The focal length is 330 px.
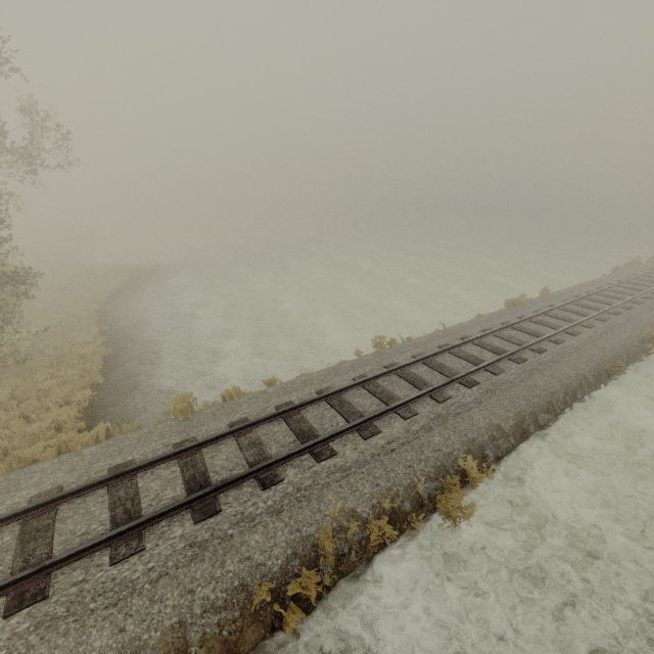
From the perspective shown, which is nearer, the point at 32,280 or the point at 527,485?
the point at 527,485

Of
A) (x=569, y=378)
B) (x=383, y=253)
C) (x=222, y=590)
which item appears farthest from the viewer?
(x=383, y=253)

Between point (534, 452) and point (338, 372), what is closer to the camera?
point (534, 452)

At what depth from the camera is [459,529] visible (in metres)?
7.01

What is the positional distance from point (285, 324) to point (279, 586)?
43.1ft

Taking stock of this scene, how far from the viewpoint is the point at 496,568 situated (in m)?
6.61

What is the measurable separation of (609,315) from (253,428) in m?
17.7

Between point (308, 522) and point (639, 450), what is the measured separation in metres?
10.2

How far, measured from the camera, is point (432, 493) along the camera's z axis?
758 cm

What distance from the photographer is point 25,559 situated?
227 inches

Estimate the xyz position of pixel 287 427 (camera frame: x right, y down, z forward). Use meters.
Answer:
(-1.07, 2.74, 8.89)

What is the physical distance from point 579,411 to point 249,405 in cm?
1082

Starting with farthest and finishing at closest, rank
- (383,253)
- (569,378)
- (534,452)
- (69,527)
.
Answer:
(383,253) → (569,378) → (534,452) → (69,527)

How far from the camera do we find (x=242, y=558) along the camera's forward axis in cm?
595

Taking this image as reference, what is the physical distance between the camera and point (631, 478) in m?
8.75

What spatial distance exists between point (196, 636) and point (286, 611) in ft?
4.69

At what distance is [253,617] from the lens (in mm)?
5402

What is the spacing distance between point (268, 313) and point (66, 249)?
1243 inches

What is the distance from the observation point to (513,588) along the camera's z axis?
20.6 ft

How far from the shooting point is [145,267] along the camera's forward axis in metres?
29.2

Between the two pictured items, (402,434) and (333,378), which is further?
(333,378)

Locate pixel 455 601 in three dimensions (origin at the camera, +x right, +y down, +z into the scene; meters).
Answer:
(2.37, 5.08, 6.05)
